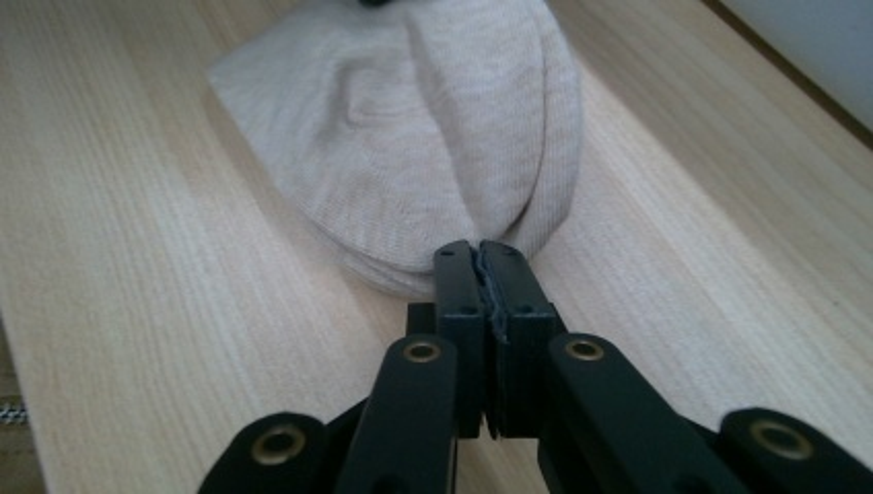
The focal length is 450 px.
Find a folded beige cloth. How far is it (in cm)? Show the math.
Location: (412, 132)
Opposite edges: (297, 206), (564, 37)
Size in the image = √((564 − 297)² + (206 − 37)²) = 316 px
Physical size ≈ 7.1 cm
Distance from the camera = focal length × physical size ÷ size in the image = 450 × 7.1 ÷ 316 = 10.1 cm
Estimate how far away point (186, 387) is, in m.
0.109
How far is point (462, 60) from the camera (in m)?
0.102
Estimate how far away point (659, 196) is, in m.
0.120
